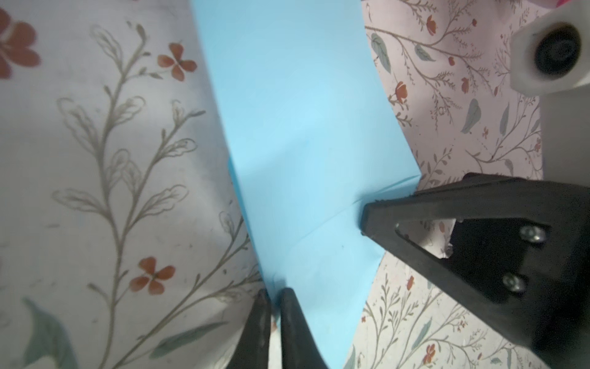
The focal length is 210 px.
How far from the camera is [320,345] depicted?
11.1cm

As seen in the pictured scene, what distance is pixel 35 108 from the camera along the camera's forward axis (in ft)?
0.20

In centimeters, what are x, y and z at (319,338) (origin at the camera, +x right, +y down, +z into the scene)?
(2.2, 7.7, 11.0)

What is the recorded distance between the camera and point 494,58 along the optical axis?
0.18m

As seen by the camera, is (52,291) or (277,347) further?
(277,347)

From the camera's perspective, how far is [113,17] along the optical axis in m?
0.07

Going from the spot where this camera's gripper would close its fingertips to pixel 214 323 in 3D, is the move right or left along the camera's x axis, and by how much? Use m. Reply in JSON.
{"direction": "left", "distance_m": 0.026}

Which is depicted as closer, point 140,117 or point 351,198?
point 140,117

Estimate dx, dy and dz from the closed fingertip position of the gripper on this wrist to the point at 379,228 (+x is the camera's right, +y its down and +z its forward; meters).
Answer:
(0.052, -0.029, 0.010)

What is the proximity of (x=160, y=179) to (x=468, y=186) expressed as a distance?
139 mm

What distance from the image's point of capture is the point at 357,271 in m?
0.12

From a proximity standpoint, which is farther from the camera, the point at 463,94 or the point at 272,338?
the point at 463,94

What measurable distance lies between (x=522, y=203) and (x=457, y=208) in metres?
0.02

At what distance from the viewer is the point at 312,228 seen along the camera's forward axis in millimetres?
103

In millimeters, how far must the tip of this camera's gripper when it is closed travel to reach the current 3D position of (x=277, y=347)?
27

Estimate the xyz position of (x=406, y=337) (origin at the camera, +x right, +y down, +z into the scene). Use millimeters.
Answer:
(93, 103, 148)

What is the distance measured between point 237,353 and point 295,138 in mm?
78

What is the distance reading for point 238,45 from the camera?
0.09 m

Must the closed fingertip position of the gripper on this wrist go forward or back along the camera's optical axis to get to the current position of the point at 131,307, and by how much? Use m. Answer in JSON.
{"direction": "back", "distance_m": 0.018}

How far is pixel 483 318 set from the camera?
9.2 centimetres

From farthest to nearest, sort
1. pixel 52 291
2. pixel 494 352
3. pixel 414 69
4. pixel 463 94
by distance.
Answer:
1. pixel 494 352
2. pixel 463 94
3. pixel 414 69
4. pixel 52 291

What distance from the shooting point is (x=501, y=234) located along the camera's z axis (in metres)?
0.10

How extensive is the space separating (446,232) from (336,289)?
0.11m

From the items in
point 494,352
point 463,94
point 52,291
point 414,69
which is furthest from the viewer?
point 494,352

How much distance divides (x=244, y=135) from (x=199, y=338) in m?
0.08

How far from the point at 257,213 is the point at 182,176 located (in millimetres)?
34

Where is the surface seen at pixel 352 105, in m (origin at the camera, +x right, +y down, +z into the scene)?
(0.040, -0.038, 0.109)
